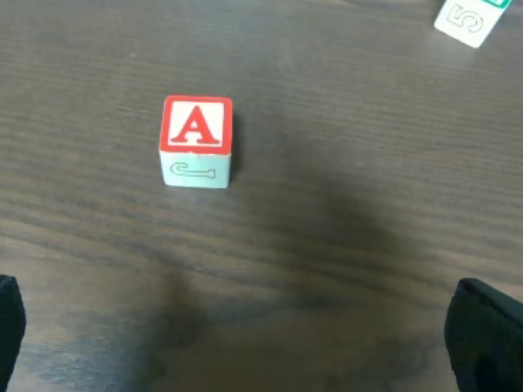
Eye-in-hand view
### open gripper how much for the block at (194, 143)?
Best guess: 1.2 inches.

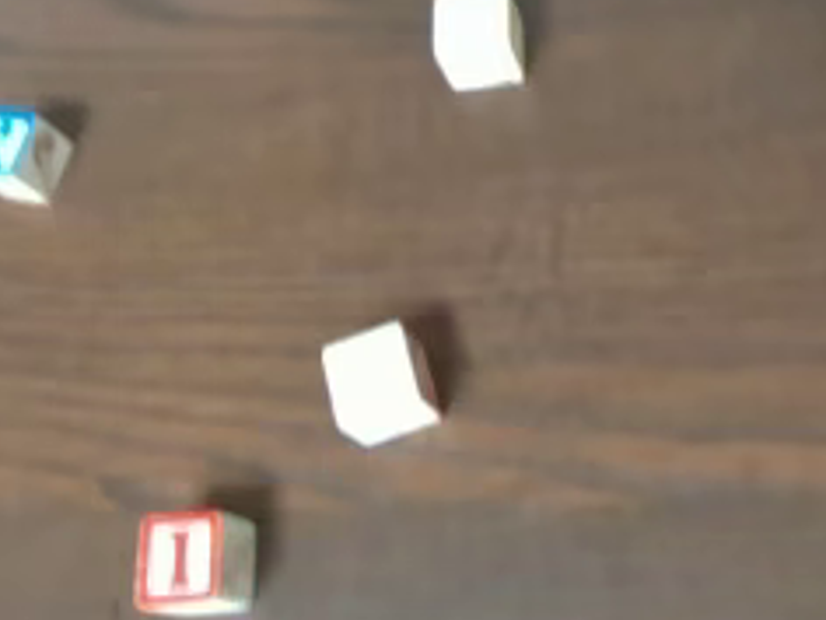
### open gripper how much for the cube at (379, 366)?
Best guess: 1.4 inches.

